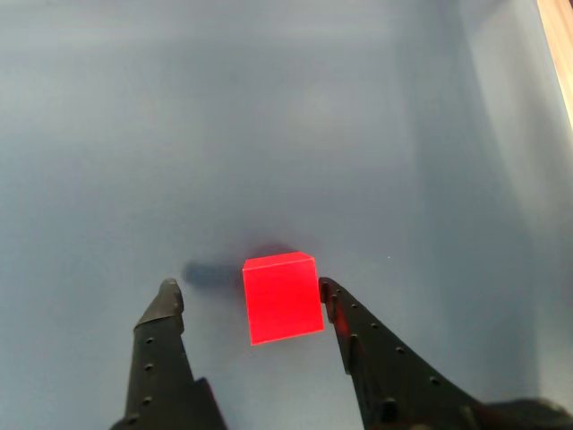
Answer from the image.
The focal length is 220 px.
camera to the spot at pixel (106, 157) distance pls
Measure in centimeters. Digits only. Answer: 14.0
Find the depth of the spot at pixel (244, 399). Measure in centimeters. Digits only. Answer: 15.4
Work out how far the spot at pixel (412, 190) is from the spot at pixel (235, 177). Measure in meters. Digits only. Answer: 0.131
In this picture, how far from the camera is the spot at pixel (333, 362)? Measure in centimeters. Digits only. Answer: 16.0
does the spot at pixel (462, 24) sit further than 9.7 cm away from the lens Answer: yes
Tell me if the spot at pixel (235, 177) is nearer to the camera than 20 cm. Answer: yes
